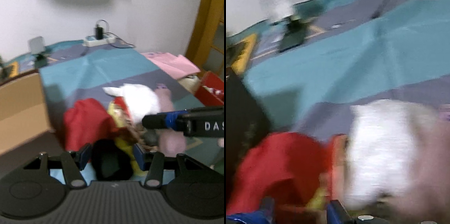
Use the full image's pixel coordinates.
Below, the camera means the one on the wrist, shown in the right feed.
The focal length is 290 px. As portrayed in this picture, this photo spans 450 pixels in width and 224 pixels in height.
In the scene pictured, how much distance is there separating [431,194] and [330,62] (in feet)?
1.141

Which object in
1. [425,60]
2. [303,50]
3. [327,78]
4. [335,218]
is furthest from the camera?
[303,50]

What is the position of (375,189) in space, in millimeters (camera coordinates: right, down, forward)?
(27, 53, 194)

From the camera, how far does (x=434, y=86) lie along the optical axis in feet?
1.114

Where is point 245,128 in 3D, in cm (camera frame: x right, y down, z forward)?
(-11.5, 1.9, 35.2)

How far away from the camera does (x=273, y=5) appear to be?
600mm

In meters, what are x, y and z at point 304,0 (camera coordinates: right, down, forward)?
(-0.079, -0.283, 0.695)

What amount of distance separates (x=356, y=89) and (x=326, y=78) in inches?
2.79

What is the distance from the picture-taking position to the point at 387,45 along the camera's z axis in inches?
17.59

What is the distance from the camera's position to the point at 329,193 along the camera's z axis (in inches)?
8.62

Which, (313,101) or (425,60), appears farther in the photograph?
(313,101)

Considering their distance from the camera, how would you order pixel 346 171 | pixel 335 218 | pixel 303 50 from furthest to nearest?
1. pixel 303 50
2. pixel 346 171
3. pixel 335 218

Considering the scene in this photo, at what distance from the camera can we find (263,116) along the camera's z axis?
40.1 centimetres

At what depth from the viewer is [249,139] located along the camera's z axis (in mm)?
350

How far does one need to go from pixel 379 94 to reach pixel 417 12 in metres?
0.210

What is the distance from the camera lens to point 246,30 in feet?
2.458

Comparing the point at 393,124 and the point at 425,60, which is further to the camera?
the point at 425,60

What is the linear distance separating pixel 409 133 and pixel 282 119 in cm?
25.9

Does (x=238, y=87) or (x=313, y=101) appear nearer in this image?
(x=238, y=87)

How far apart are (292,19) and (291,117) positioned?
335 millimetres

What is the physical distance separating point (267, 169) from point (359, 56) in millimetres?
263

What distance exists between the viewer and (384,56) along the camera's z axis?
43.0cm

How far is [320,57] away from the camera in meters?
0.510
